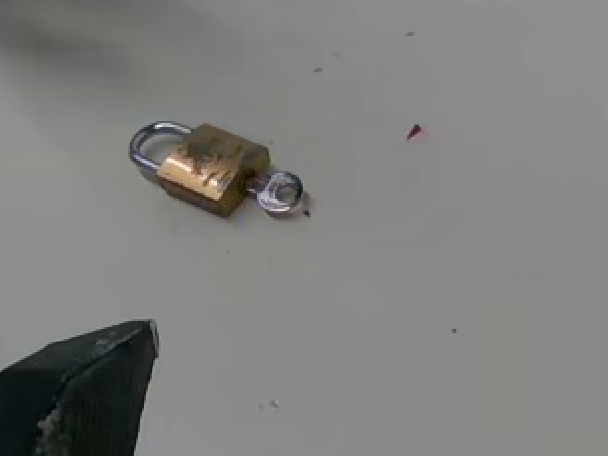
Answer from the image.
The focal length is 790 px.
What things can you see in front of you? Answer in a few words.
A brass padlock with a key, small specks, and a dark gripper finger.
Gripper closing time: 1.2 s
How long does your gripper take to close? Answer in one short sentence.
My gripper takes 1.2 s to close.
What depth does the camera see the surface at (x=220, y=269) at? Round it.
About 21 centimetres.
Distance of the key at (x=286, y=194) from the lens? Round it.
About 22 centimetres.
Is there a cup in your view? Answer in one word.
No
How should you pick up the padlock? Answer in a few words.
Grip its brass body by the sides.
